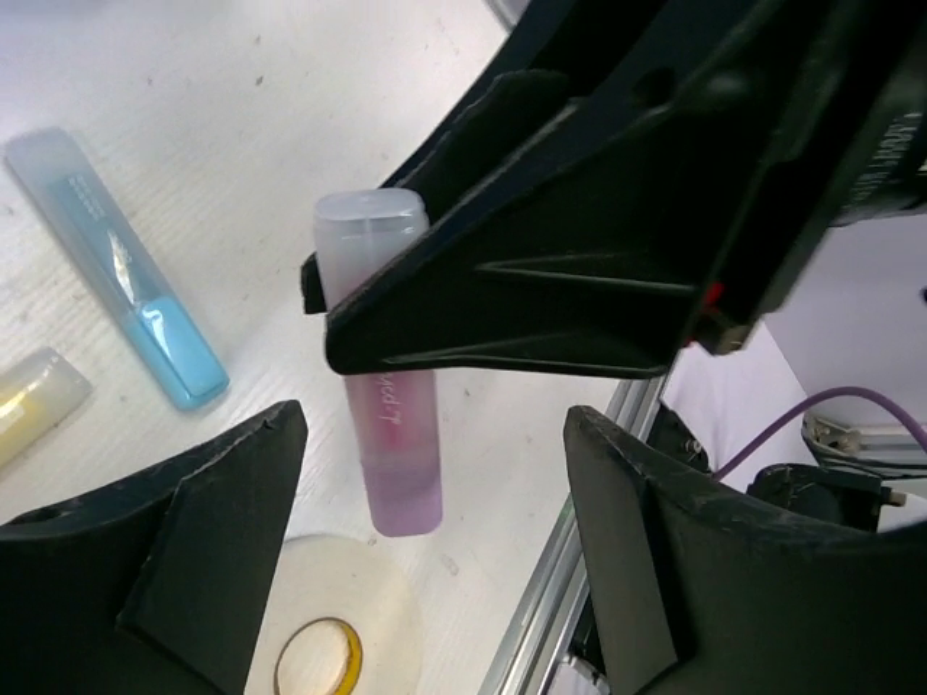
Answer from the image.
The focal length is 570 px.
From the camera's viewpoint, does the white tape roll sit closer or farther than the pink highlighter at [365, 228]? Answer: farther
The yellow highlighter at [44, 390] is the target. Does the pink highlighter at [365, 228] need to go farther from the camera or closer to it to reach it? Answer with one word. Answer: farther
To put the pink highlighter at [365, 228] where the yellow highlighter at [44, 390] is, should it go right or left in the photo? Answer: left
